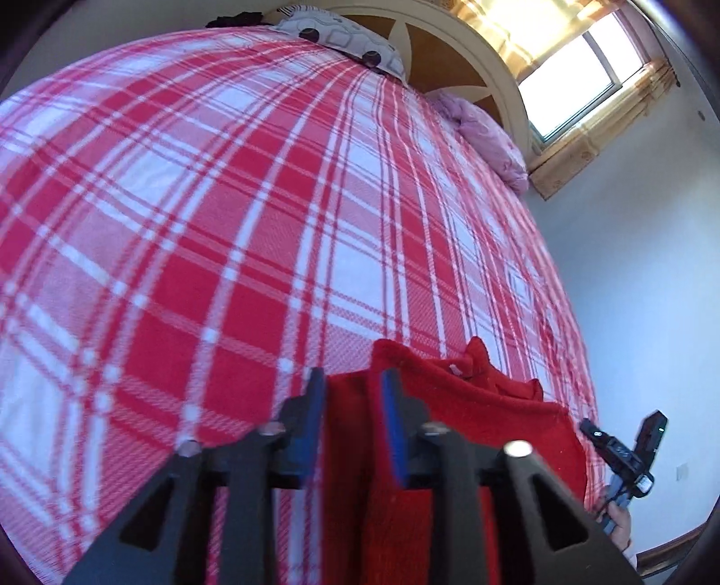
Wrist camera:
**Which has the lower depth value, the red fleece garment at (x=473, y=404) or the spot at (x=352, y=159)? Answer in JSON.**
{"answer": "red fleece garment at (x=473, y=404)"}

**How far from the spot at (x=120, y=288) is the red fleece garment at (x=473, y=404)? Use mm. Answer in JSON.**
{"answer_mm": 228}

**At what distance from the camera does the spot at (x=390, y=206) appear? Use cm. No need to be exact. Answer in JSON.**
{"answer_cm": 26}

